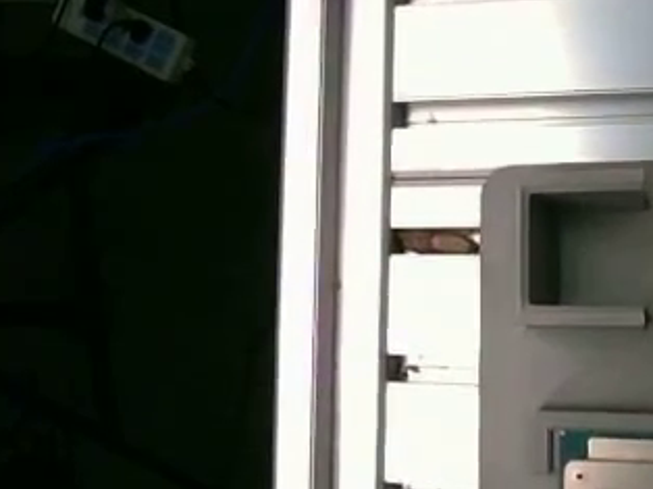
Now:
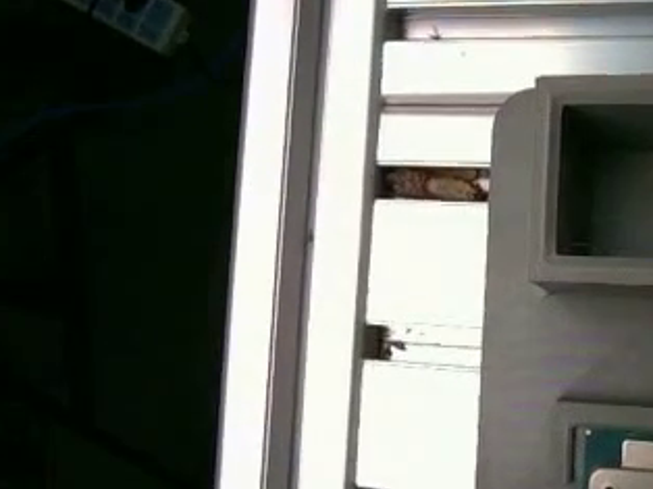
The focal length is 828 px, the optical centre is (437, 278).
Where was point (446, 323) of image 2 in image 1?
[450, 350]
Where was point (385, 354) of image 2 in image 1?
[403, 377]
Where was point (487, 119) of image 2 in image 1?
[476, 188]
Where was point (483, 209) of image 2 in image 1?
[476, 261]
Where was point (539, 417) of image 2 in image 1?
[525, 423]
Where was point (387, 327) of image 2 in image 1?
[404, 356]
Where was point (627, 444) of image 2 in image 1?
[591, 441]
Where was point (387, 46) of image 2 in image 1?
[395, 132]
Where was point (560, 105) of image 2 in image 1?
[527, 193]
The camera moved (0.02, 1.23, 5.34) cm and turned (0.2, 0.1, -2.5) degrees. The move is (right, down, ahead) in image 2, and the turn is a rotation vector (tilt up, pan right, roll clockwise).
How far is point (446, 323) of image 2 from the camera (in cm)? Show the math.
Match in image 1: (450, 350)
Lens distortion: small
Without the rotation = (450, 350) rotated by (-0.2, -0.1, 2.5) degrees = (445, 353)
Disparity in y = 353 - 323 = 30 px
Pixels from centre = 353 - 278 = 75 px
Depth = (focal length * move down - pixels from centre * move ahead) / disparity = (828 * 1.23 - 75 * 5.34) / 30 = (1018.44 - 400.5) / 30 = 617.94 / 30 = 20.6 cm
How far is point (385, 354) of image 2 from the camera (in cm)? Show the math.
Match in image 1: (403, 377)
Lens distortion: small
Without the rotation = (403, 377) rotated by (-0.2, -0.1, 2.5) degrees = (397, 378)
Disparity in y = 378 - 354 = 24 px
Pixels from centre = 378 - 278 = 100 px
Depth = (focal length * move down - pixels from centre * move ahead) / disparity = (828 * 1.23 - 100 * 5.34) / 24 = (1018.44 - 534) / 24 = 484.44 / 24 = 20.2 cm
